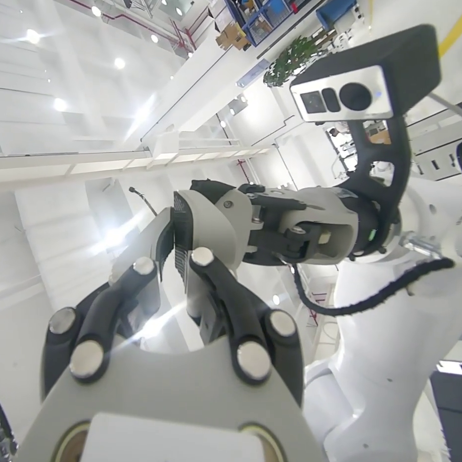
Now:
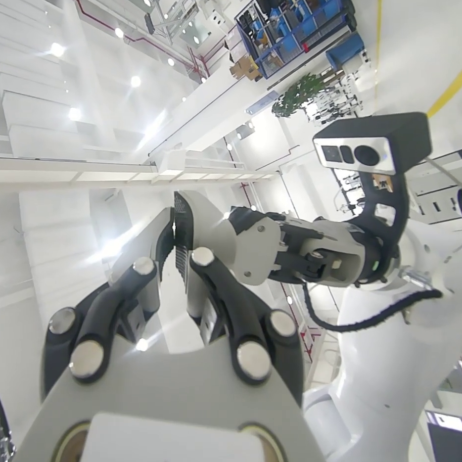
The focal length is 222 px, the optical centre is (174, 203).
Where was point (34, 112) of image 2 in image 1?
[17, 106]
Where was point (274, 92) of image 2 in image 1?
[265, 61]
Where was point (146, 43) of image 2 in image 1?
[126, 20]
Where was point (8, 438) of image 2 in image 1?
[10, 439]
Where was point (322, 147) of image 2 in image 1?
[302, 96]
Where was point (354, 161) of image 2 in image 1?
[340, 107]
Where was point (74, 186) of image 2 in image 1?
[69, 179]
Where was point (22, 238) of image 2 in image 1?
[23, 237]
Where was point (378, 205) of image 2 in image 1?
[373, 163]
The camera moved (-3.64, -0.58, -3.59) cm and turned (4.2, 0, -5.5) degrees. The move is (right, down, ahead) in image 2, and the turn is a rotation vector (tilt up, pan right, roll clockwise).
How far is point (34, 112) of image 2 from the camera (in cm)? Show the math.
In image 1: (17, 106)
Lens distortion: small
With the camera's turn undone = (17, 106) rotated by (-4.2, 0, 5.5) degrees = (31, 111)
Parallax in x = 31 - 34 = -3 px, too small to triangulate
Depth by eye: about 404.4 cm
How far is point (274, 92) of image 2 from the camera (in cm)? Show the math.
In image 1: (265, 61)
Lens distortion: small
With the camera's turn undone = (265, 61) rotated by (-4.2, 0, 5.5) degrees = (273, 92)
Parallax in x = 273 - 274 = -1 px, too small to triangulate
Depth by eye: about 506.9 cm
